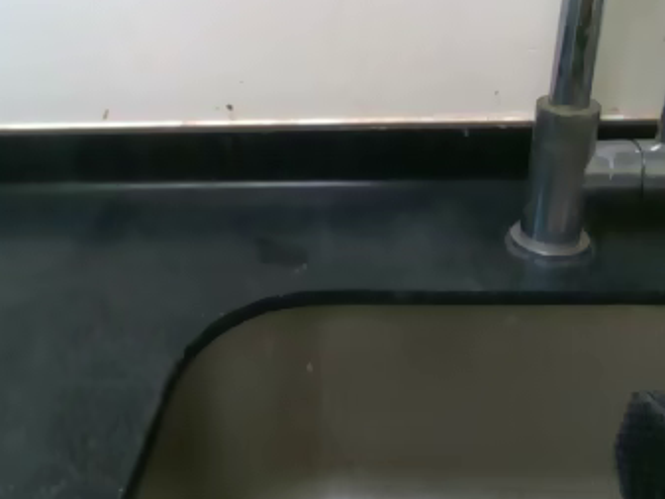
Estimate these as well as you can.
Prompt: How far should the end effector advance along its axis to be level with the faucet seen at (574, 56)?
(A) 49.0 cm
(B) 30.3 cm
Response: B

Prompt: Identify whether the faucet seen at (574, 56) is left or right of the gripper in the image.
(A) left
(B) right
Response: B

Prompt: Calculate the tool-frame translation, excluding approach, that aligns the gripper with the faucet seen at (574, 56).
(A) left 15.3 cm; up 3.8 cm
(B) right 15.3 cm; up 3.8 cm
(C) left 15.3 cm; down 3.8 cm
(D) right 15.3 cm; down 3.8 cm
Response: D

